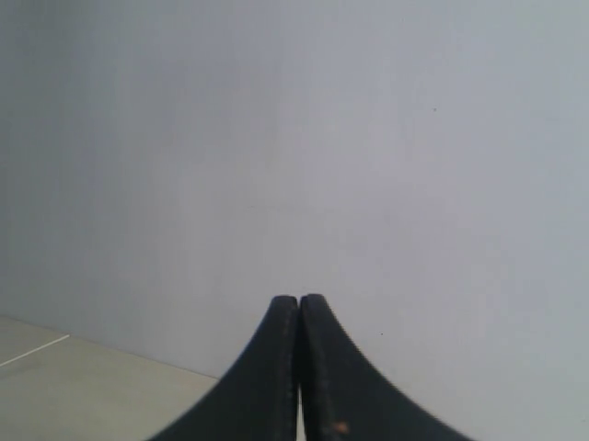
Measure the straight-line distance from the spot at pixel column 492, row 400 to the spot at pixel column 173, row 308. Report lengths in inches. 24 in
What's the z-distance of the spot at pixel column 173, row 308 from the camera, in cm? 94 cm
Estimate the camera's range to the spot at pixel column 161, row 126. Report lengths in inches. 35 in
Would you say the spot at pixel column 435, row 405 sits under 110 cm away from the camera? yep
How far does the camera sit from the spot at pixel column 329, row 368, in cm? 8 cm
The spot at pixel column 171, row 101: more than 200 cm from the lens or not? nope
